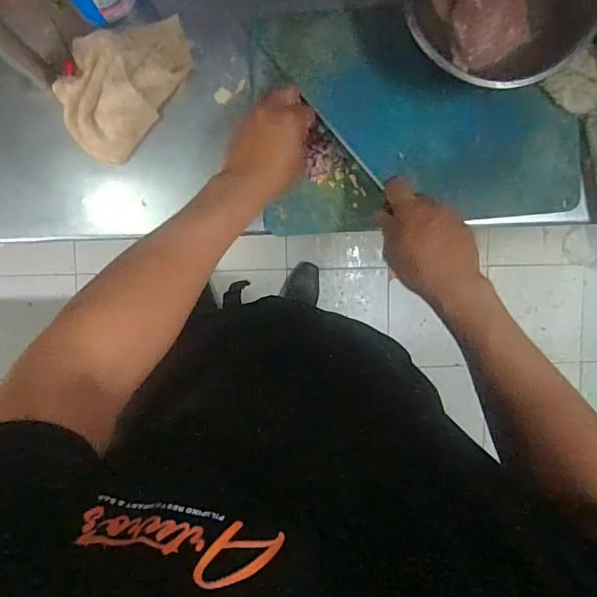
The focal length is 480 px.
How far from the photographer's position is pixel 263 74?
0.512 m

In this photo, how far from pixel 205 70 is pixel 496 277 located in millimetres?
1102

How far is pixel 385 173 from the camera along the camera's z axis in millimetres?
533

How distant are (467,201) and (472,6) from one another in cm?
19.7

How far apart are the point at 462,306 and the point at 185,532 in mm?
311

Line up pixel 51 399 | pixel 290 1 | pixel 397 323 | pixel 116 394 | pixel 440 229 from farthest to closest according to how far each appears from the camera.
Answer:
pixel 397 323
pixel 290 1
pixel 440 229
pixel 116 394
pixel 51 399

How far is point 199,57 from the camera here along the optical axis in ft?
1.671

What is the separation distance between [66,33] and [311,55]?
0.270 meters

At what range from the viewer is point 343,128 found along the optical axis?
52.3cm

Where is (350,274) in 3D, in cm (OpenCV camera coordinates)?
(14.4, -7.0, 134.8)

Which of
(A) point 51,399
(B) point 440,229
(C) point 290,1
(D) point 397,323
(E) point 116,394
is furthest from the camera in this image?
(D) point 397,323

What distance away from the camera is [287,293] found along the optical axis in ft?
4.277

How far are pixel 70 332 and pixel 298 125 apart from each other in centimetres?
28.2

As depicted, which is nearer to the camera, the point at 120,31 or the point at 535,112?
the point at 120,31

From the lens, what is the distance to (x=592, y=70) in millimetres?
524

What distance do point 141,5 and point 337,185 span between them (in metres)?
0.284

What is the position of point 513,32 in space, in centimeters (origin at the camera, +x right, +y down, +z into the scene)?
(21.5, -26.8, 48.6)

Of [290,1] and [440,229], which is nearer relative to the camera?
[440,229]

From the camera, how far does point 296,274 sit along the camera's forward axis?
51.31 inches

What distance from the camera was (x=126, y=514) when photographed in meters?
0.225

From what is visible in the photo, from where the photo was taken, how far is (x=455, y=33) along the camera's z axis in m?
0.484

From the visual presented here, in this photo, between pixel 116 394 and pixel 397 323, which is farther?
pixel 397 323

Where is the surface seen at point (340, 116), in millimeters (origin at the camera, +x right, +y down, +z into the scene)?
(46, -201, 522)
